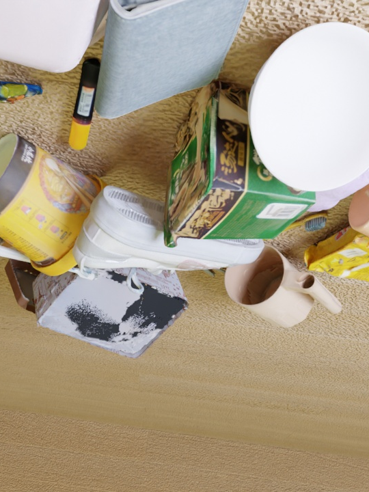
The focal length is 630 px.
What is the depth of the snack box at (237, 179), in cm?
54.3
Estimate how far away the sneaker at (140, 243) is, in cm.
65.4
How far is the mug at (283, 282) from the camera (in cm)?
80.3
